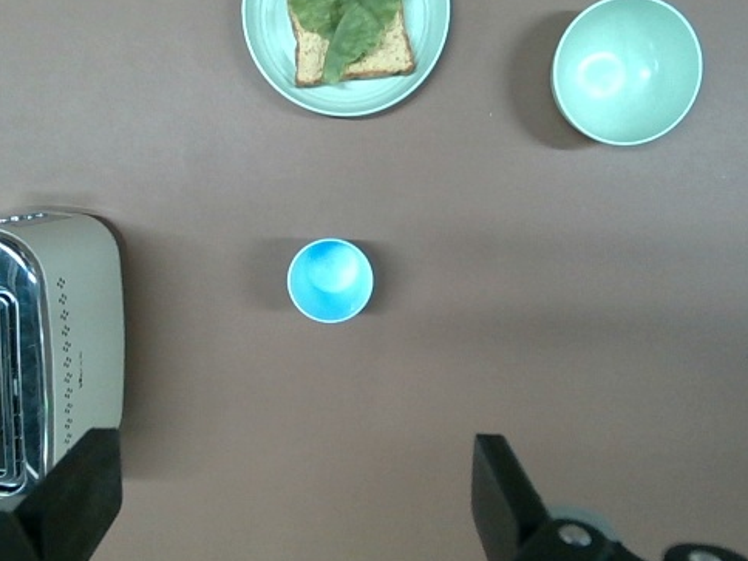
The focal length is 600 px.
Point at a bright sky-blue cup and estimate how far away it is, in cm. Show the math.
Position in the image: (328, 280)
Endpoints: (300, 310), (359, 251)
Size in the image = √((359 - 300)² + (310 - 251)²) = 83 px
True size ≈ 8.2 cm
Distance = focal length · true size / size in the image = 600 · 8.2 / 83 = 59.3 cm
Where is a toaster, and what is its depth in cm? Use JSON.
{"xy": [16, 291], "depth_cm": 45.5}
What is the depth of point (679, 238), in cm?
61.4
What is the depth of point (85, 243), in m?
0.556
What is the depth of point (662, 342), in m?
0.626
